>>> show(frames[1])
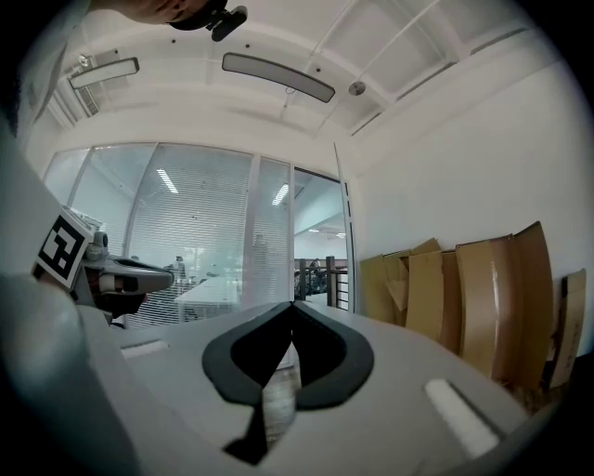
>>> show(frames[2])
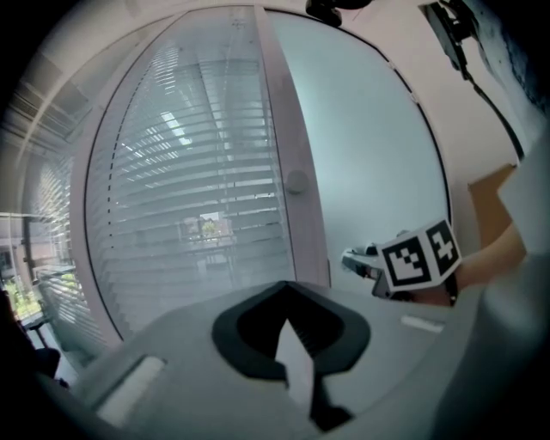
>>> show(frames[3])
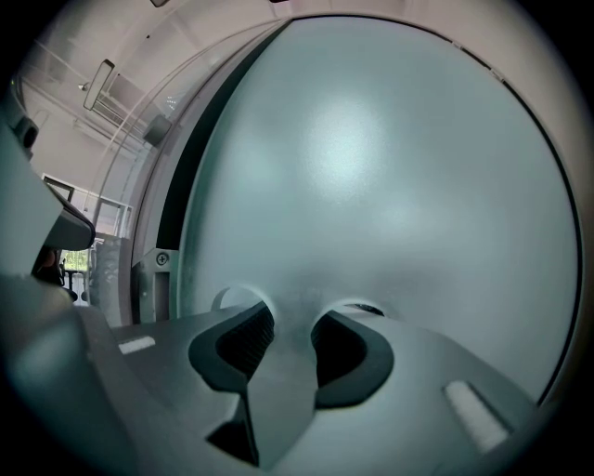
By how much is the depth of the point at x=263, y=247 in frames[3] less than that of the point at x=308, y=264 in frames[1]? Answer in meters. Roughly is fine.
1.3
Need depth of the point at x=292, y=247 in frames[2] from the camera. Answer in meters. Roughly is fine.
0.2
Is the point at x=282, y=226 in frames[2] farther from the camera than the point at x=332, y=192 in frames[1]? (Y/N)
N
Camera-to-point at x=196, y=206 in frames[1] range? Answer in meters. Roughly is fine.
1.1
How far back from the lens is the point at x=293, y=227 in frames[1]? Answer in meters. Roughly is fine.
1.4
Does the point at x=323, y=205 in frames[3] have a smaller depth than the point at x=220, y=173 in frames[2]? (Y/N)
Y
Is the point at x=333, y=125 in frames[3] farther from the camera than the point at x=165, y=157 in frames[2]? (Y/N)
N
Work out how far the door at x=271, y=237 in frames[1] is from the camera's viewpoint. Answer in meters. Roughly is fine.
1.3
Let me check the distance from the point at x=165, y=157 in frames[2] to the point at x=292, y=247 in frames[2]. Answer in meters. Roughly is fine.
0.2
